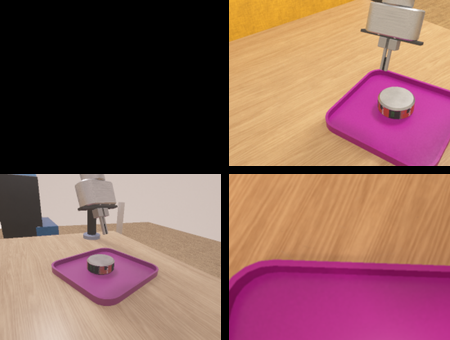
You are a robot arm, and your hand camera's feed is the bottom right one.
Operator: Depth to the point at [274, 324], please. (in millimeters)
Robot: 299
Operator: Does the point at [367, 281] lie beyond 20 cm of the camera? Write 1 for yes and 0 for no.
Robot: 1
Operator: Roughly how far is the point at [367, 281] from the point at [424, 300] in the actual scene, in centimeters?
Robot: 5.3
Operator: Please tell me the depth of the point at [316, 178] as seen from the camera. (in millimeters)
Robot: 357
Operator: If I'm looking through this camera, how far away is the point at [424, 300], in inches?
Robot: 11.3
